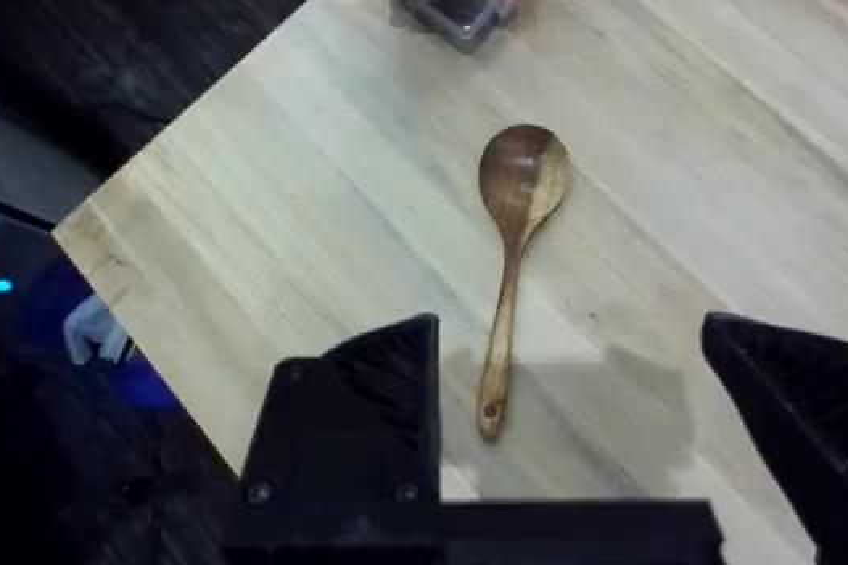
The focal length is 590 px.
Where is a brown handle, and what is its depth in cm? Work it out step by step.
Pixel: (499, 348)
Edges: (486, 439), (512, 257)
Apparent span = sqrt((512 - 486)^2 + (439 - 257)^2) = 184 px
Physical span ≈ 13.7 cm
Distance = focal length * physical span / apparent span = 590 * 13.7 / 184 = 43.9 cm
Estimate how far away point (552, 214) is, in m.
0.47
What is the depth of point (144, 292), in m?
0.50
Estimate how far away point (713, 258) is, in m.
0.44
